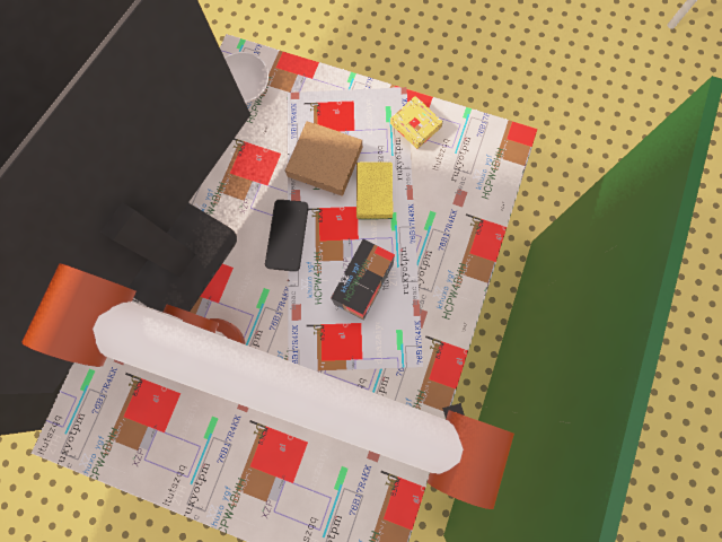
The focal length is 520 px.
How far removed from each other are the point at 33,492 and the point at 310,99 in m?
1.494

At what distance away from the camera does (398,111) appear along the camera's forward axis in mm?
1080

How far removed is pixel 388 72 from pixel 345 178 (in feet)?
3.364

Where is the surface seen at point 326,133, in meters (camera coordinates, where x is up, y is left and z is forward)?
(0.283, 0.071, 1.065)

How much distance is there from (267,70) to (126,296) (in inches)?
26.97

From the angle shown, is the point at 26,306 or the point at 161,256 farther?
the point at 161,256

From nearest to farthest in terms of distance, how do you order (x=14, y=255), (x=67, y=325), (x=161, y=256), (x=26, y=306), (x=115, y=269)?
(x=67, y=325), (x=14, y=255), (x=26, y=306), (x=115, y=269), (x=161, y=256)

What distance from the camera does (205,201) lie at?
1079 mm

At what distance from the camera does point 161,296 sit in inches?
40.45

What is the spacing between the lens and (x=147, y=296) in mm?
1028

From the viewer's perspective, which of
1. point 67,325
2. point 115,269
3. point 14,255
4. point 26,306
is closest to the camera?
point 67,325

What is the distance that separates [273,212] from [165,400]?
422mm

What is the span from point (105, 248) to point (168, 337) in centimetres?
31.0

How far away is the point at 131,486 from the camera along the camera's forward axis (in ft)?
3.155

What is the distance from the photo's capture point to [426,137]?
42.22 inches

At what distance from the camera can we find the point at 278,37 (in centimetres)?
194.7

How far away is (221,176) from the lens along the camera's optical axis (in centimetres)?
109.0

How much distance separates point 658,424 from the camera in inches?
63.49

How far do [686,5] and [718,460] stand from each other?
1520 mm

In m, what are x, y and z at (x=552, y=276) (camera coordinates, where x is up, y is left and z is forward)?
(-0.013, -0.497, 1.342)

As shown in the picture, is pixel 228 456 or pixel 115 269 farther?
pixel 228 456

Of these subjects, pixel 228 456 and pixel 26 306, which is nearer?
pixel 26 306

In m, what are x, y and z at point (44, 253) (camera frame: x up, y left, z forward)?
(0.024, 0.426, 0.696)
